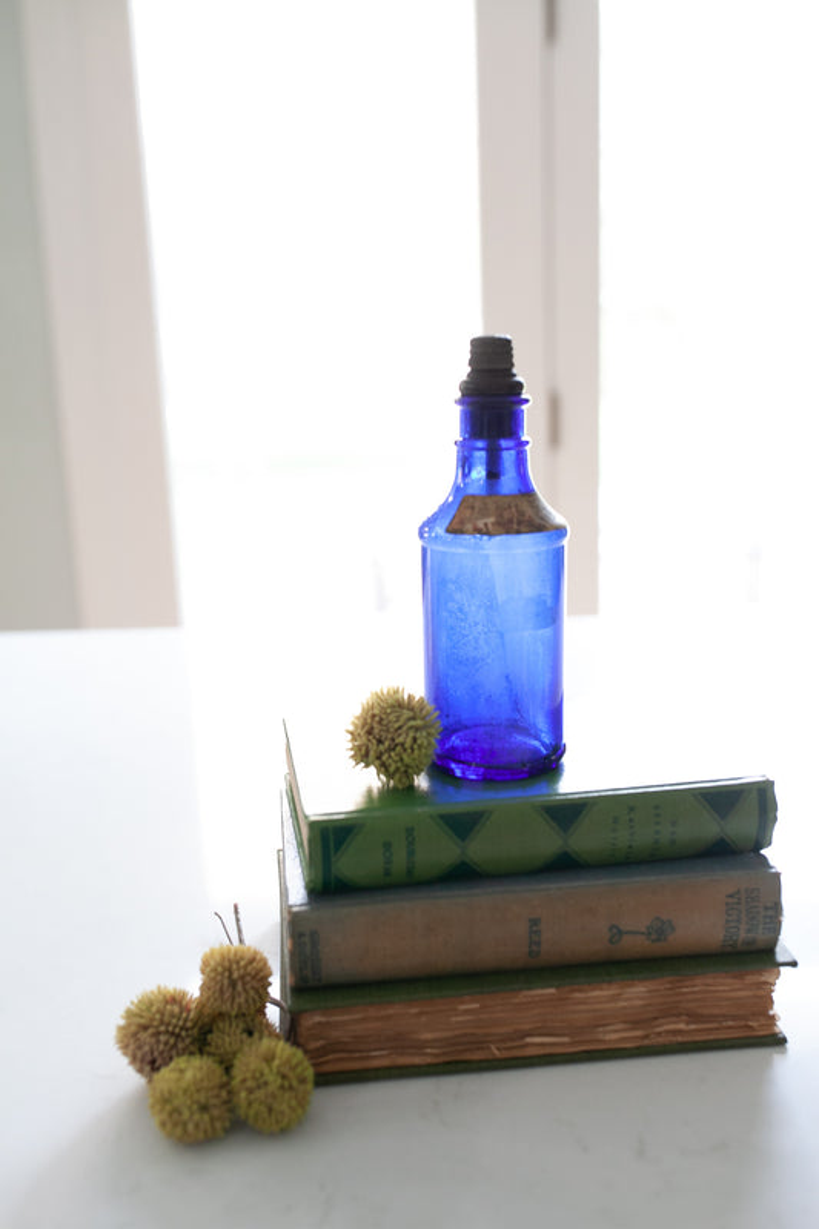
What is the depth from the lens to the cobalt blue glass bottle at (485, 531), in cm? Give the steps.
Opposite edges: (493, 335), (493, 782)
True size across the line of sight ~ 24.7 cm
Apparent size = 782 - 335 = 447 px
Focal length ~ 1040 px
Depth = focal length * true size / apparent size = 1040 * 24.7 / 447 = 57.5 cm
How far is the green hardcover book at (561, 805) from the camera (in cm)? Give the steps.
Opposite edges: (286, 793), (772, 842)
True size across the line of sight ~ 24.4 cm
Apparent size = sqrt((772 - 286)**2 + (842 - 793)**2) = 488 px
Depth = focal length * true size / apparent size = 1040 * 24.4 / 488 = 52.0 cm
